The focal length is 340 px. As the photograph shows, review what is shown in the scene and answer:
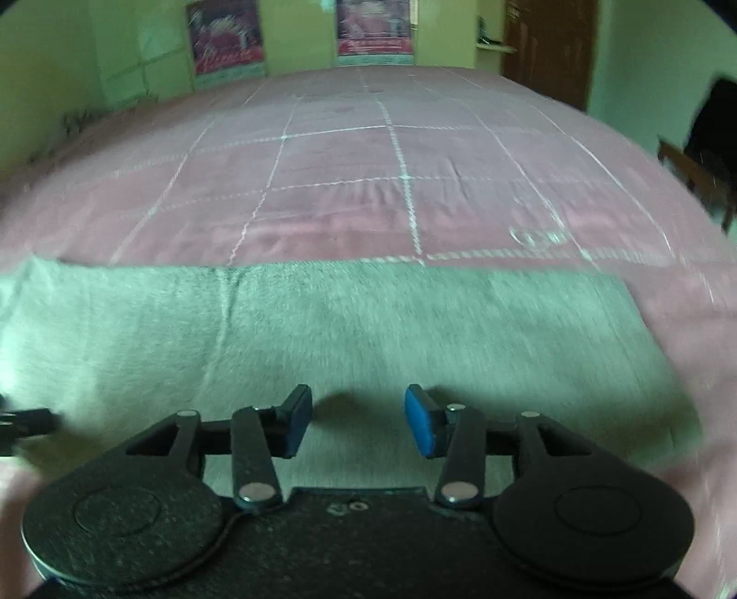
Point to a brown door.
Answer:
(548, 46)

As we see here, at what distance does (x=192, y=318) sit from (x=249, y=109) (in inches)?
24.56

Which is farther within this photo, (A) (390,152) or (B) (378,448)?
(A) (390,152)

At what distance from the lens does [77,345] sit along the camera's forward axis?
203 mm

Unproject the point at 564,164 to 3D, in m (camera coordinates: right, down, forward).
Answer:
(0.270, -0.202, 0.372)

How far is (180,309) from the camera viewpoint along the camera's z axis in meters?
0.221

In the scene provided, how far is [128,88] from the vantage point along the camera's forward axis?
127.3 centimetres

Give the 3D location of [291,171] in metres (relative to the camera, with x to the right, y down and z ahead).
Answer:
(-0.086, -0.170, 0.376)

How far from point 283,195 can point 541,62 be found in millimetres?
2505

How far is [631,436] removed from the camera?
0.453 ft

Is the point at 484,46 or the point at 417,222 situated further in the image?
the point at 484,46

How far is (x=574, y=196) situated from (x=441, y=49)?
166.0 centimetres

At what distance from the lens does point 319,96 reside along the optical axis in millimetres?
638

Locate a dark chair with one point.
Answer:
[710,152]

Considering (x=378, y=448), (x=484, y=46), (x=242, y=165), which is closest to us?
(x=378, y=448)

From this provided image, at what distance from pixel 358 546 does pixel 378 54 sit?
193.3 cm

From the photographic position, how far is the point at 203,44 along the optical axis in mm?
1212

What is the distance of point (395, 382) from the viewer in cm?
17.9

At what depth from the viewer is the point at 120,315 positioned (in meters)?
0.221
